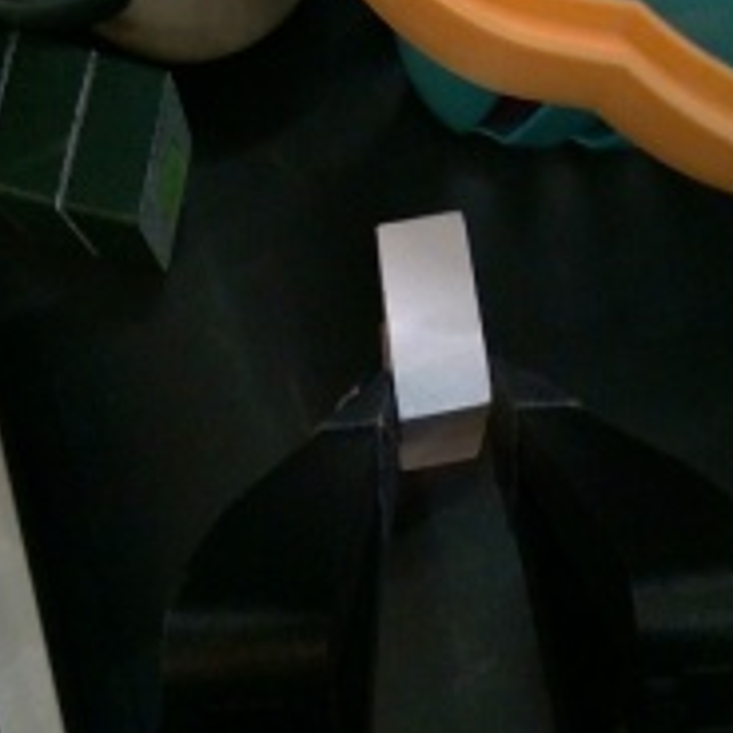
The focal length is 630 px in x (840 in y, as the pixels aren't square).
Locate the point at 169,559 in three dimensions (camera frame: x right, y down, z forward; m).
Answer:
(-0.056, 0.041, 0.186)

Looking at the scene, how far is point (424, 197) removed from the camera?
20.1 centimetres

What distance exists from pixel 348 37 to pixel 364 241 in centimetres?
5.5

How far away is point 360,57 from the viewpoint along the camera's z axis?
210 millimetres

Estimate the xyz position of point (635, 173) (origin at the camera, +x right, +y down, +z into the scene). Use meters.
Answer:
(0.090, -0.049, 0.201)

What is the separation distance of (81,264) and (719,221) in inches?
8.12

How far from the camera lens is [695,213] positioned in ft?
0.654

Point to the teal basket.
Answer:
(659, 33)

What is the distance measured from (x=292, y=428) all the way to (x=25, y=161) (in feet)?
0.299

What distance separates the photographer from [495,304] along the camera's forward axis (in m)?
0.195

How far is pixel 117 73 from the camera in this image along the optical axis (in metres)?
0.174

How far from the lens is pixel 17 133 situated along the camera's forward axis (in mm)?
172

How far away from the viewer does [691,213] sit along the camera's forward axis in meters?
0.199

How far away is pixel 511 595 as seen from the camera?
188mm
